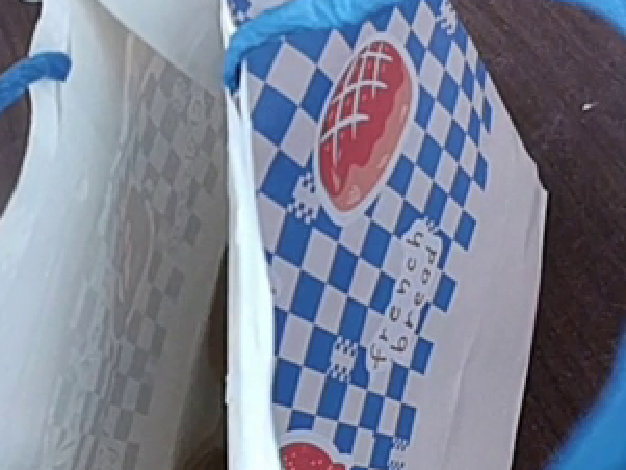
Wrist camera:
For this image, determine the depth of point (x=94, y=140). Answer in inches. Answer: 7.4 in
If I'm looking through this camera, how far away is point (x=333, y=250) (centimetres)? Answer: 19.4 cm
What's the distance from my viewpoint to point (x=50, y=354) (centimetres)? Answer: 19.1 cm
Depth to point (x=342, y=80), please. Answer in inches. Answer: 7.4 in
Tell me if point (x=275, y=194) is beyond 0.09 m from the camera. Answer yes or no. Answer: Yes
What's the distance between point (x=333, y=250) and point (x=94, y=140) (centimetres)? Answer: 7.3 cm
